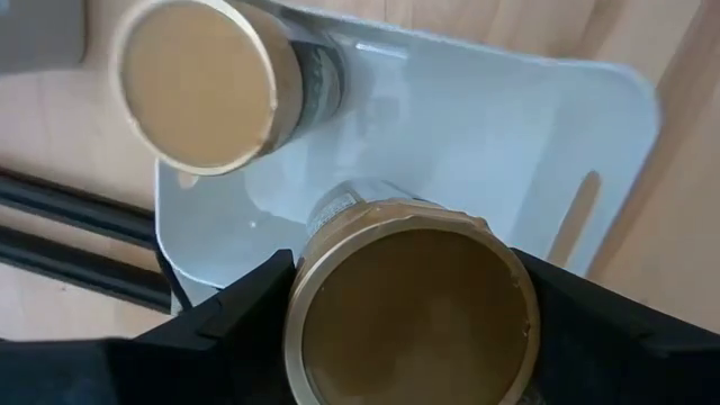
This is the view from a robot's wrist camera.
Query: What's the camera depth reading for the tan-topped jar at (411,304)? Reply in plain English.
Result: By my estimate, the tan-topped jar at (411,304) is 0.079 m from the camera.
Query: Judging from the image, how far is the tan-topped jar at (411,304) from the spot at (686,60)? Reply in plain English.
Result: The segment joining the tan-topped jar at (411,304) and the spot at (686,60) has a length of 0.215 m.
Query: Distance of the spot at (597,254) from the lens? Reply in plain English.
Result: Along the camera's viewing axis, the spot at (597,254) is 0.231 m out.
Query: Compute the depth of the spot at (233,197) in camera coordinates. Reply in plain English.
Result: Relative to the camera, the spot at (233,197) sits at a depth of 0.255 m.
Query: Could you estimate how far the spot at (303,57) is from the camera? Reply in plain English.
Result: The spot at (303,57) is at a depth of 0.134 m.
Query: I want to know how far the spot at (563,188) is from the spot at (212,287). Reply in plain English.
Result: The spot at (563,188) and the spot at (212,287) are 0.246 m apart.
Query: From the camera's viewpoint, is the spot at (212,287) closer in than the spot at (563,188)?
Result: No
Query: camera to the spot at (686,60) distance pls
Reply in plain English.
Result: The distance from the camera to the spot at (686,60) is 0.187 m.
